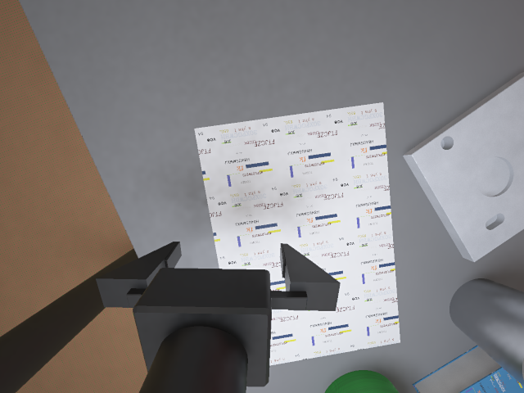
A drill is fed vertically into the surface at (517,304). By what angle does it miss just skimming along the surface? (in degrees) 5°
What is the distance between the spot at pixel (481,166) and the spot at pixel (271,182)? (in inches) 9.4 in
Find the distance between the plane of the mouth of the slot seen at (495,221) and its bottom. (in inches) 0.3 in
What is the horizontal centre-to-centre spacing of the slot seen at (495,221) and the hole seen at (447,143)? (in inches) 4.4 in
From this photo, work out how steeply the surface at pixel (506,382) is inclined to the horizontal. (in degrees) 0°
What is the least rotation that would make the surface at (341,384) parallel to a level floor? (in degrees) 85°
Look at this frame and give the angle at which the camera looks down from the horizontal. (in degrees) 83°
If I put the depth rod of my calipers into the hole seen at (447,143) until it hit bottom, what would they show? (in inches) 0.5 in
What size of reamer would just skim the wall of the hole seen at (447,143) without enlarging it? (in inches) 0.6 in
